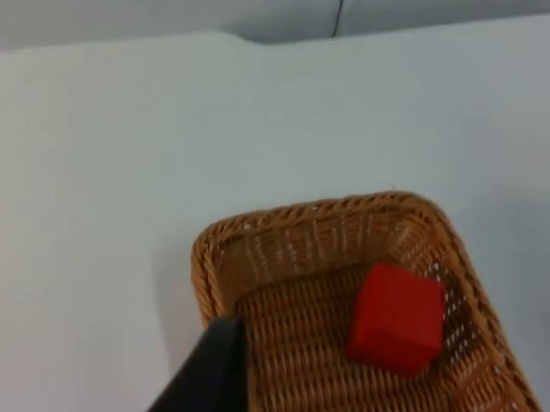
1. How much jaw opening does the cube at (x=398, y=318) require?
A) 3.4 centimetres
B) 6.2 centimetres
B)
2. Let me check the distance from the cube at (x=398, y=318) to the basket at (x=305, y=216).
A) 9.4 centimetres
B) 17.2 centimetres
A)
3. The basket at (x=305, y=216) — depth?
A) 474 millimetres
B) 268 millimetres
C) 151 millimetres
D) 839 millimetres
A)
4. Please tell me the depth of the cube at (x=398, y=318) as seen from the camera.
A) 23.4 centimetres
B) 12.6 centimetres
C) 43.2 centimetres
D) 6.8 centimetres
C)
